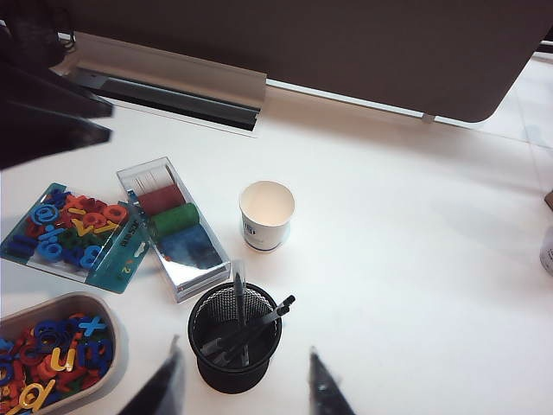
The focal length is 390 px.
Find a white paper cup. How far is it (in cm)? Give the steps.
Location: (268, 203)
Endpoints: (266, 181), (266, 251)
Size in the image = 251 - 181 = 70 px
True size ≈ 9.5 cm
Depth = focal length * true size / size in the image = 390 * 9.5 / 70 = 52.9 cm
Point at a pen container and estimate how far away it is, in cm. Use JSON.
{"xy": [213, 317], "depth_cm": 44.2}
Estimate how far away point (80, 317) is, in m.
0.443
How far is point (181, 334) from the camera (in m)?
0.469
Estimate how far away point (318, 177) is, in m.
0.650
